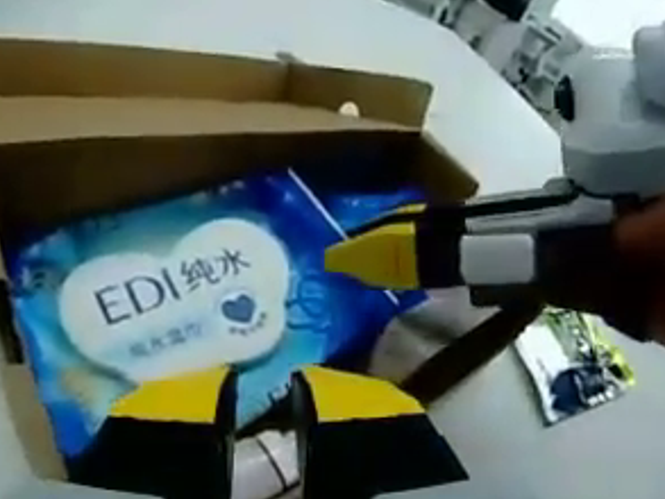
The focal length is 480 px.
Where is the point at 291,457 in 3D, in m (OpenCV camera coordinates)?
(-0.015, 0.090, 0.194)

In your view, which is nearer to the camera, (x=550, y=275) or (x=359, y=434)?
(x=359, y=434)

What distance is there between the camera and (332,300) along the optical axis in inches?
9.46

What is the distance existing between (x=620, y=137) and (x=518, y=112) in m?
0.811

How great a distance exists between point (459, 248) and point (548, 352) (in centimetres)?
24.3

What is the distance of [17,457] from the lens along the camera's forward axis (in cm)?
15.6

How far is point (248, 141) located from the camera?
23.6 centimetres

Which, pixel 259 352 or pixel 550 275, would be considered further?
pixel 259 352

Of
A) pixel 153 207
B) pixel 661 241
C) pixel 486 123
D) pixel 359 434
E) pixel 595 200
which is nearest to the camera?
pixel 359 434

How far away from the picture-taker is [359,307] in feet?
0.802

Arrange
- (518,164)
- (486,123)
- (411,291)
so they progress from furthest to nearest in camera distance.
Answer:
(486,123)
(518,164)
(411,291)

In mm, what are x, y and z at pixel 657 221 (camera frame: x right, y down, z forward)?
(135, -5, 166)

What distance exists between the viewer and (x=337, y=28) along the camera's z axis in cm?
72.9

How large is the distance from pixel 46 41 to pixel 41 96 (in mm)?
38

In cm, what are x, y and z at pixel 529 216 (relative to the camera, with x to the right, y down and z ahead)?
(8.5, -1.1, 19.4)

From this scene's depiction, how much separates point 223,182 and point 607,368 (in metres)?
0.394

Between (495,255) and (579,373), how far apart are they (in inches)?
10.48

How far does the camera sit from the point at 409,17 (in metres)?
1.087

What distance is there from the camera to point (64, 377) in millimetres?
164

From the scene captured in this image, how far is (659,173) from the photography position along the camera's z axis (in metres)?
0.163

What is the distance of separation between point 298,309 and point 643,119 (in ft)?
0.580

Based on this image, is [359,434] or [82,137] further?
[82,137]

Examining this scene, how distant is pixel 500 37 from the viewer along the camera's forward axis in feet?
11.739
